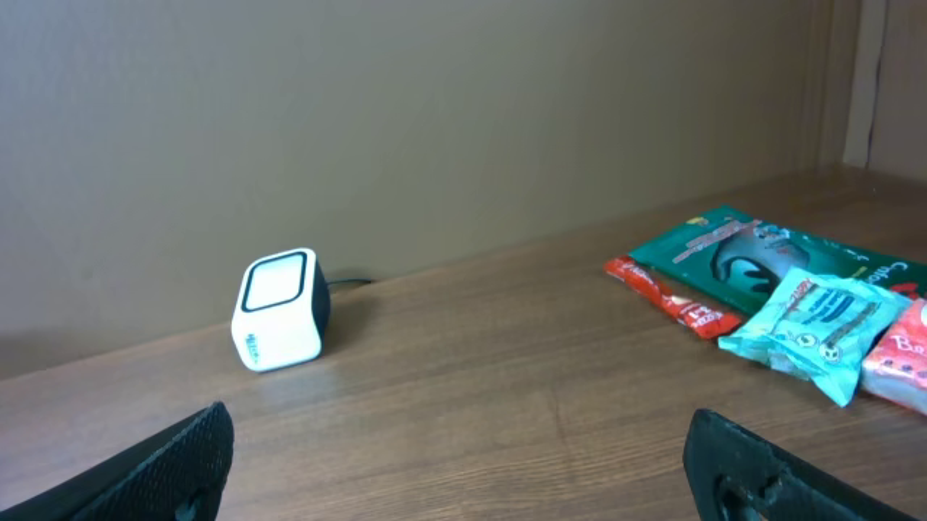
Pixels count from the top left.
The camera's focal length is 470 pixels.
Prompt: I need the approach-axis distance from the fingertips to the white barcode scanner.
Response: 14.4 inches

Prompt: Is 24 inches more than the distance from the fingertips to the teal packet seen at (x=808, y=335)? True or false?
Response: true

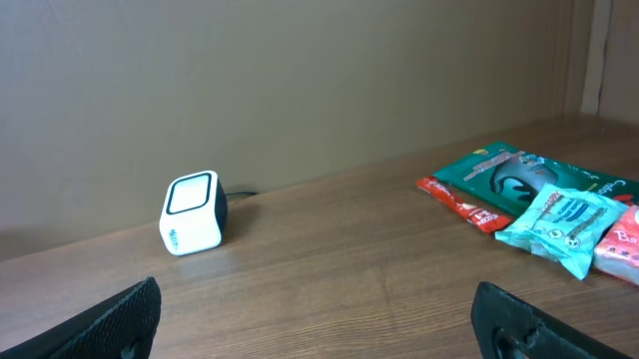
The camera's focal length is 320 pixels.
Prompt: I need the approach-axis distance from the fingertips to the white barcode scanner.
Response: 14.0 inches

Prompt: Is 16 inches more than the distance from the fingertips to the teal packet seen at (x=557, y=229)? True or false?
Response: true

